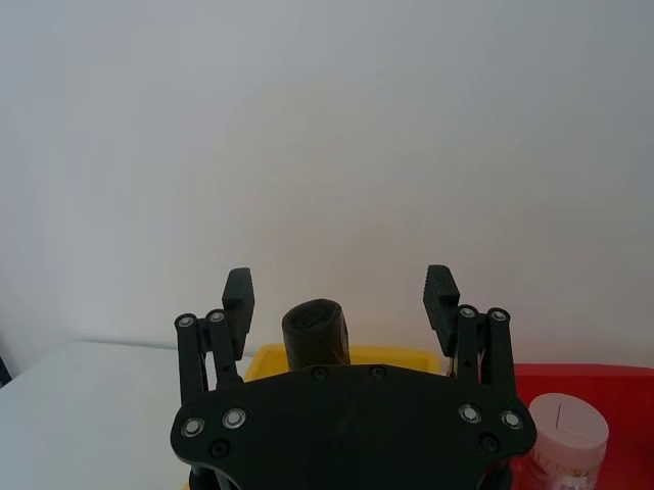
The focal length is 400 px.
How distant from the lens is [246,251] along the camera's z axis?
42.5 cm

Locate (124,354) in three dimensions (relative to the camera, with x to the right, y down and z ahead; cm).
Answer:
(-26.7, 14.5, 53.0)

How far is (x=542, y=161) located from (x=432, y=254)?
12.9cm

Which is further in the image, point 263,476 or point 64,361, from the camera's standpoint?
point 64,361

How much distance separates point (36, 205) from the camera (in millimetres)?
442

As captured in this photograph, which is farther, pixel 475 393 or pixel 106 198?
pixel 106 198

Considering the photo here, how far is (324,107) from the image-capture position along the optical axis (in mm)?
368

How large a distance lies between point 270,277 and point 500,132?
26.4cm

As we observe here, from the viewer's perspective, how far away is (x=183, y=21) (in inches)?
14.22

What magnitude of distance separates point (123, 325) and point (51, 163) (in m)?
0.21

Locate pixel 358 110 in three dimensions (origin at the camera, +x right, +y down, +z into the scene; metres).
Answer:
(0.030, -0.122, 0.364)

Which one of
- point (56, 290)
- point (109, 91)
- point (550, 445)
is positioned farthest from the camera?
point (56, 290)

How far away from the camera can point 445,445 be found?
9.6 centimetres

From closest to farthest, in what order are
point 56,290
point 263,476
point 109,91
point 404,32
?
1. point 263,476
2. point 404,32
3. point 109,91
4. point 56,290

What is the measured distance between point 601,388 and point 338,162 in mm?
337

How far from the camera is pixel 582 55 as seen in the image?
1.067ft

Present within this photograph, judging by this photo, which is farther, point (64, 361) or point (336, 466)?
point (64, 361)

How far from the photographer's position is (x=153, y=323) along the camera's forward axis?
49.2 centimetres

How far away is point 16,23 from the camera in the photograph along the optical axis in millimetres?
389

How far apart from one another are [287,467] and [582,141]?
1.244ft

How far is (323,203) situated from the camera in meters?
0.40

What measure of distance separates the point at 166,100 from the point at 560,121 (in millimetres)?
363

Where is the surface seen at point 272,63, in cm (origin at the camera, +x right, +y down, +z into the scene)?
(-4.8, -16.4, 36.1)
